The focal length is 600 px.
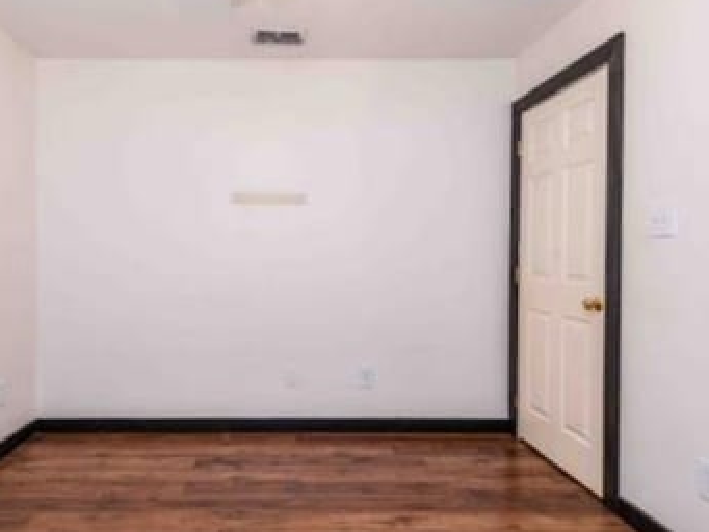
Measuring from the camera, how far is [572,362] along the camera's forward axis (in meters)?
2.87

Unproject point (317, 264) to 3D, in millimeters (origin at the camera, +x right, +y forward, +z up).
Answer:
(-221, 3659, 1)

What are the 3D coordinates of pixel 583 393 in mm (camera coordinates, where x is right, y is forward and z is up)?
(1088, 2763, -609)

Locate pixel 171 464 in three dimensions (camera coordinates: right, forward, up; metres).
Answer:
(-0.95, 3.13, -1.04)

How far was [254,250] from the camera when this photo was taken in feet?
12.1

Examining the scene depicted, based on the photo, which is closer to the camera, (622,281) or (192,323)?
(622,281)

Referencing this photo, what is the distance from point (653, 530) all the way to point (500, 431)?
1.43 meters

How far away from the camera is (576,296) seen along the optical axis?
2.84 meters

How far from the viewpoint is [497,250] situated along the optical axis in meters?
3.63

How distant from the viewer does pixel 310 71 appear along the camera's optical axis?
364cm

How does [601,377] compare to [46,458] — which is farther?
[46,458]

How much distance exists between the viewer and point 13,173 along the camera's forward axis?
3.38 meters

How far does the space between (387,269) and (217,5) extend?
1697 millimetres

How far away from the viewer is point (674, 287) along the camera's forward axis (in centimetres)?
214

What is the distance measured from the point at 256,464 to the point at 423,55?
8.19ft

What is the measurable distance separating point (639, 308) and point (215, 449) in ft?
7.67

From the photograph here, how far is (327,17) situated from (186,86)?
111 cm

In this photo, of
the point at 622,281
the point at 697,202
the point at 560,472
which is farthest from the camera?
the point at 560,472

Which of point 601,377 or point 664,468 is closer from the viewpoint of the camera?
point 664,468

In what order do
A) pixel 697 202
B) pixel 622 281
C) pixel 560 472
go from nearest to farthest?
pixel 697 202
pixel 622 281
pixel 560 472

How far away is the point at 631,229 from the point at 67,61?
3.28 m

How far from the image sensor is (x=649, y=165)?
2.30m

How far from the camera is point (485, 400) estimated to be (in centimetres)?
362
